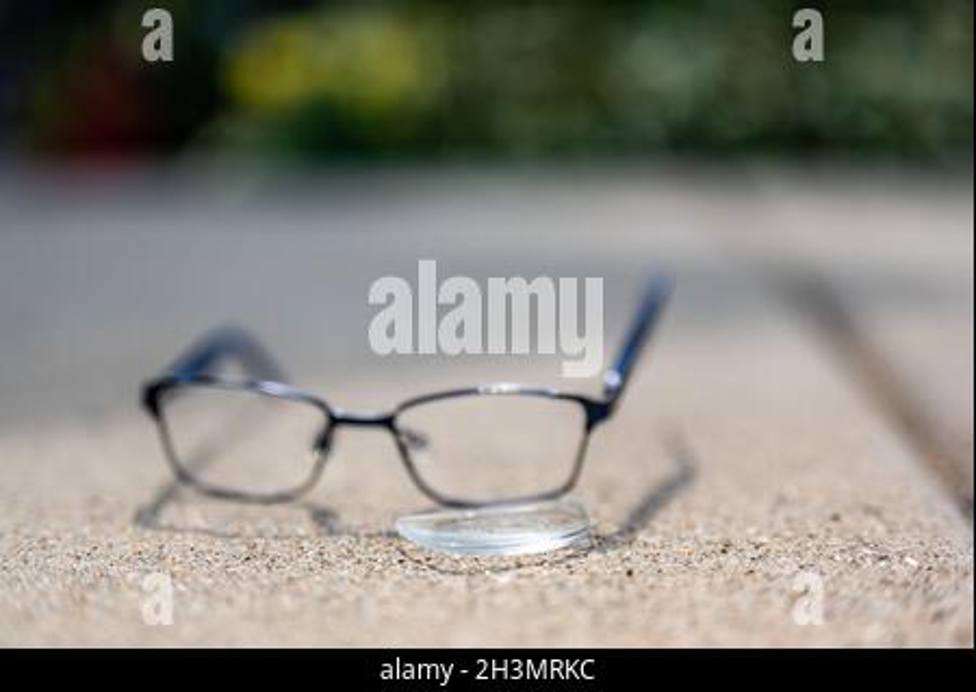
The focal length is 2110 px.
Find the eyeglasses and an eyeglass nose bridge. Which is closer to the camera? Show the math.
Eyeglasses: pixel (426, 430), depth ~ 62.6 cm
Eyeglass nose bridge: pixel (361, 419), depth ~ 56.3 cm
Comparison: 56.3 < 62.6
Closer: eyeglass nose bridge
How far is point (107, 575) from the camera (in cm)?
48.2
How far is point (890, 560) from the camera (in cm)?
48.3
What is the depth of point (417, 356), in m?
0.749
